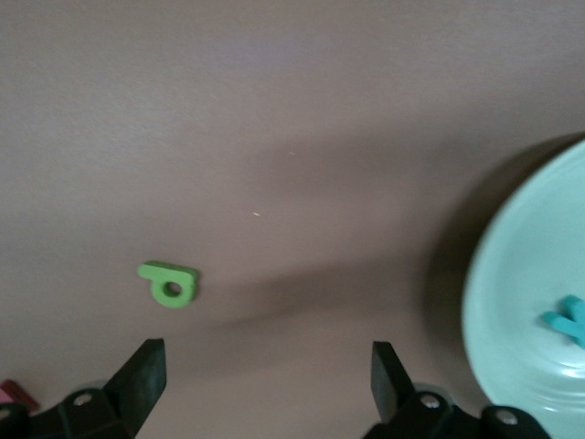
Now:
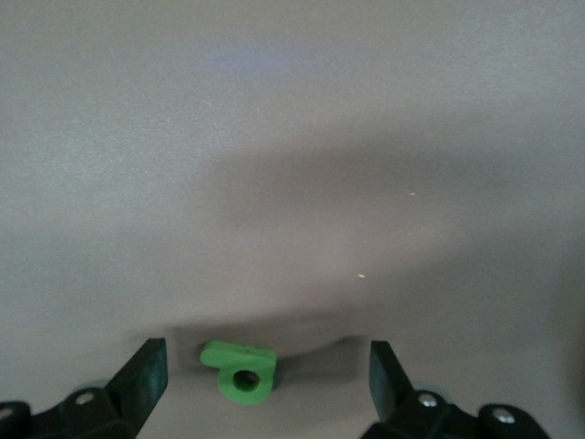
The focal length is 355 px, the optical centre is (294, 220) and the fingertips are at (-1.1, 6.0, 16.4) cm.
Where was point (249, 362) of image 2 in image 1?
[174, 276]
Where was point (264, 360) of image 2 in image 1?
[186, 275]
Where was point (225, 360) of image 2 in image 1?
[156, 274]
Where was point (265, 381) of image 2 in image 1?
[187, 291]
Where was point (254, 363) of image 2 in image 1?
[178, 277]
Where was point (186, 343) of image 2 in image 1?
[129, 261]
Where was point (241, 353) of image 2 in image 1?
[169, 269]
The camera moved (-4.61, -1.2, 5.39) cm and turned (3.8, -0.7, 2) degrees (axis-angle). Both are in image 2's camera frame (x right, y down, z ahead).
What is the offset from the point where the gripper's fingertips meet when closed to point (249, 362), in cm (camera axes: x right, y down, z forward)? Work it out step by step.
Match in image 1: (174, 276)
Lens distortion: small
With the camera's turn undone = (174, 276) rotated by (-3.8, 0.7, -2) degrees = (180, 304)
Disparity in x = 180 - 249 = -69 px
Pixels from centre = 180 - 294 = -114 px
Depth = (focal length * move right - pixels from centre * move ahead) / disparity = (355 * (-4.61) - (-114) * 5.39) / (-69) = (-1636.55 - (-614.46)) / (-69) = -1022.09 / (-69) = 14.8 cm
Right of the camera = (x - centre x) * depth / focal length = (249 - 294) * 14.8 / 355 = -1.9 cm
Down from the camera = (y - centre y) * depth / focal length = (362 - 220) * 14.8 / 355 = 5.9 cm
From the fingertips = (right, down, depth) - fingertips = (-1.9, 5.9, 14.8) - (-1.1, 6.0, 16.4) = (-0.8, -0.1, -1.6) cm
Between the fingers? yes
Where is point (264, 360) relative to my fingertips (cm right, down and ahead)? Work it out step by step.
Match in image 1: (186, 275)
Lens distortion: small
With the camera's turn undone = (186, 275) rotated by (-3.8, 0.7, -2) degrees = (192, 303)
Disparity in x = 192 - 264 = -72 px
Pixels from centre = 192 - 294 = -102 px
Depth = (focal length * move right - pixels from centre * move ahead) / disparity = (355 * (-4.61) - (-102) * 5.39) / (-72) = (-1636.55 - (-549.78)) / (-72) = -1086.77 / (-72) = 15.1 cm
Right of the camera = (x - centre x) * depth / focal length = (264 - 294) * 15.1 / 355 = -1.3 cm
Down from the camera = (y - centre y) * depth / focal length = (360 - 220) * 15.1 / 355 = 6.0 cm
From the fingertips = (right, down, depth) - fingertips = (-1.3, 6.0, 15.1) - (-1.1, 6.0, 16.4) = (-0.2, 0.0, -1.3) cm
Between the fingers? yes
